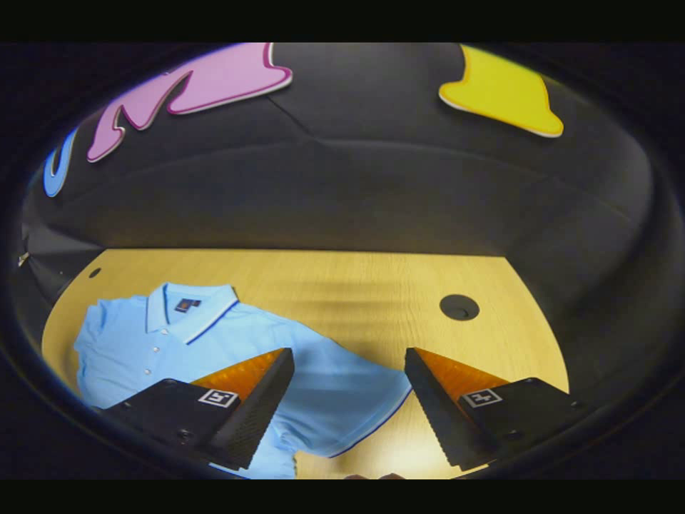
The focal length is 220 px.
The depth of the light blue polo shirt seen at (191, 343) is 0.203m.
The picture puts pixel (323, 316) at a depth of 0.260m.
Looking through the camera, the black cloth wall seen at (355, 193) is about 0.280m away.
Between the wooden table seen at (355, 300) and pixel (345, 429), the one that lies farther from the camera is the wooden table seen at (355, 300).
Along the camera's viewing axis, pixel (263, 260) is 0.351m out.
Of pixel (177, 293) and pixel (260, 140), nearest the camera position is pixel (260, 140).
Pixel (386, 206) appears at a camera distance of 0.298m.
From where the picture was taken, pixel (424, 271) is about 0.331m away.
